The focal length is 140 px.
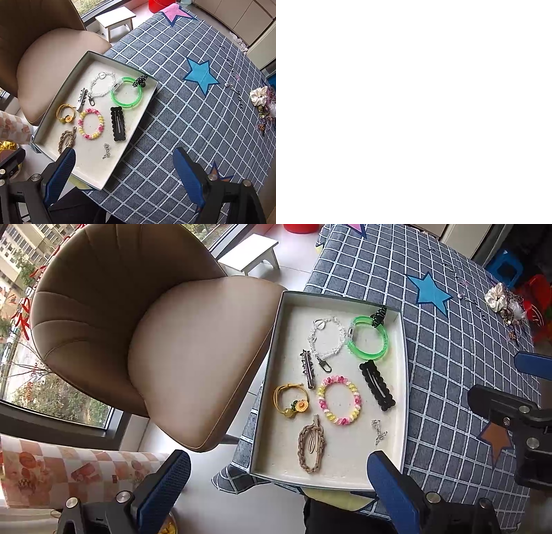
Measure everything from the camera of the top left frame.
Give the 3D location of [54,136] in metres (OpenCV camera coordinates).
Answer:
(-0.215, 0.064, 0.305)

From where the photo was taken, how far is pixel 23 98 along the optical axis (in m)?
0.444

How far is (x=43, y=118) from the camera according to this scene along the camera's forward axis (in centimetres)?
28.2

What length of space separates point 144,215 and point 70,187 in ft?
2.371

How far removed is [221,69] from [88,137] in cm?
46.9

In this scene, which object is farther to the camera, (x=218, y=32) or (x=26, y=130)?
(x=26, y=130)

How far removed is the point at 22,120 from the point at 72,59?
25.81 inches

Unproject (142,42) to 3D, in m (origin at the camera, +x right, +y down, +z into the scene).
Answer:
(0.017, -0.219, 0.394)

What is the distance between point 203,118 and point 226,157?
0.144 meters

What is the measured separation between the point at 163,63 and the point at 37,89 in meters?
0.499

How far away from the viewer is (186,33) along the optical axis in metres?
0.422

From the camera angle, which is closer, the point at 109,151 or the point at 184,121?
the point at 109,151

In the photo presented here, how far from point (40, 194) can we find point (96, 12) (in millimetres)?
1269

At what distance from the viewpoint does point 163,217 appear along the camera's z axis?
282 mm

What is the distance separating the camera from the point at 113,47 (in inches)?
14.97

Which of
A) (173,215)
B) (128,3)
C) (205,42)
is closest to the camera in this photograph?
(173,215)

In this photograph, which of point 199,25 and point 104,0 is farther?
point 104,0

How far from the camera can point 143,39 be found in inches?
15.64

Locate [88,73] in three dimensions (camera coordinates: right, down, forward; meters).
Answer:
(-0.135, -0.106, 0.351)

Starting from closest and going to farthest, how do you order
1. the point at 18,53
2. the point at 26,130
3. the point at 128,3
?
the point at 18,53, the point at 26,130, the point at 128,3

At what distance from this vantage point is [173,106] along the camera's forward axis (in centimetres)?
35.2

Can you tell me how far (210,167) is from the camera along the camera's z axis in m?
0.321

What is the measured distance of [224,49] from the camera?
1.405 ft
